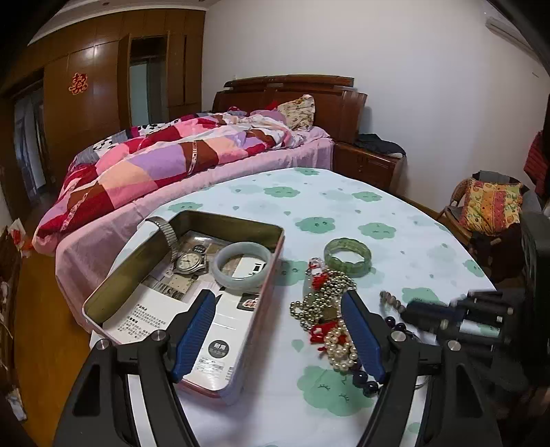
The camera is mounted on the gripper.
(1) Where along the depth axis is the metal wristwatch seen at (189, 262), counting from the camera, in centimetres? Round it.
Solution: 24 cm, roughly.
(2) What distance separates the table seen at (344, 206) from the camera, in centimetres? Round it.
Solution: Around 39 cm.
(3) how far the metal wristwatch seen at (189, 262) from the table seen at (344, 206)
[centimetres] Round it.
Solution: Just about 29 cm.
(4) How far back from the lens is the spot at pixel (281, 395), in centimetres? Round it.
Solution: Estimated at 14 cm.
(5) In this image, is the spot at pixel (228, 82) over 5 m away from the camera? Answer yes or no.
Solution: no
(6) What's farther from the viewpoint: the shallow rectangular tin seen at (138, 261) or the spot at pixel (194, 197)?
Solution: The spot at pixel (194, 197) is deeper.
